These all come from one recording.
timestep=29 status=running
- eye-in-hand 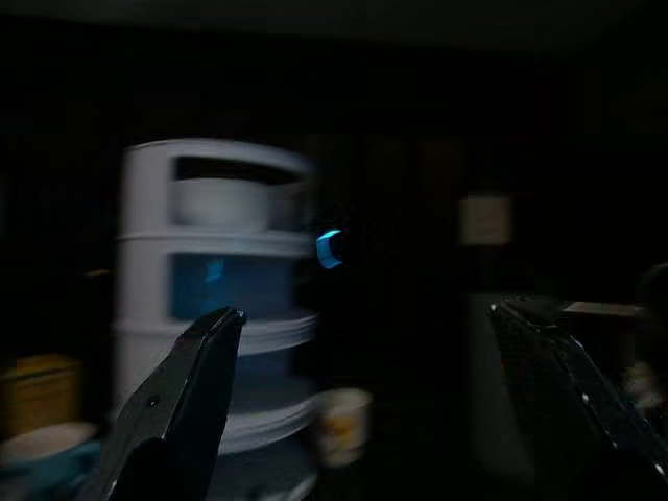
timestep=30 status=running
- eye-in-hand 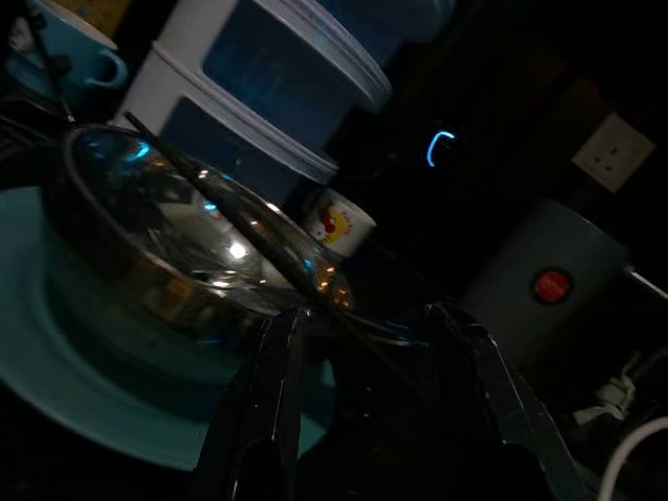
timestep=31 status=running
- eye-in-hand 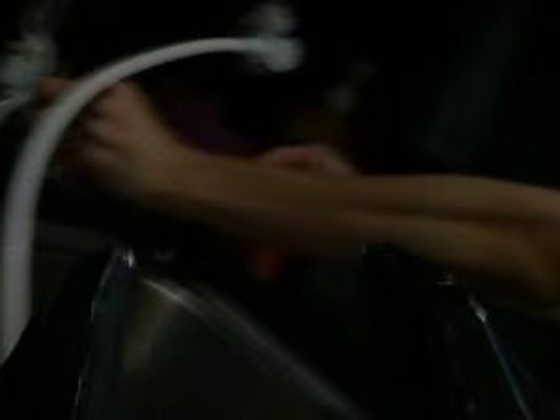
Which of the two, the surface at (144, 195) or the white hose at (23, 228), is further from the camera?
surface at (144, 195)
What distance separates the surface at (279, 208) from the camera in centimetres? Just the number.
54.6
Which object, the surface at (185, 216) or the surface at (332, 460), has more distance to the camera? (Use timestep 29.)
surface at (332, 460)
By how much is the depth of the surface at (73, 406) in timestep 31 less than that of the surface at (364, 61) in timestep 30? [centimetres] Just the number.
33.2
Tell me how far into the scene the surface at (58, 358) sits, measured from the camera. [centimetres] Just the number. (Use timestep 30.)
16.2
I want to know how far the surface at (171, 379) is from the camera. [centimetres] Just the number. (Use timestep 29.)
7.6
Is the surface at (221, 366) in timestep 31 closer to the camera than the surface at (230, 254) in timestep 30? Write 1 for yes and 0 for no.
0
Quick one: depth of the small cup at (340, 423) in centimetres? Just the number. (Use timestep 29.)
57.1
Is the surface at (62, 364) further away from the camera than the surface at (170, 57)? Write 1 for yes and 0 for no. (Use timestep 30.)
0
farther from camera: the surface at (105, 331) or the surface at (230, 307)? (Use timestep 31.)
surface at (230, 307)
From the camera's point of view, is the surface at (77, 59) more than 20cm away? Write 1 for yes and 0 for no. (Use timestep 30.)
1
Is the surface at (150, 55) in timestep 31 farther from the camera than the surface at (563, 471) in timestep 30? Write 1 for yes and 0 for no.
1
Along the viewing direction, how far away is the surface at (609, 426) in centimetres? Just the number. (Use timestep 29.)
6.6
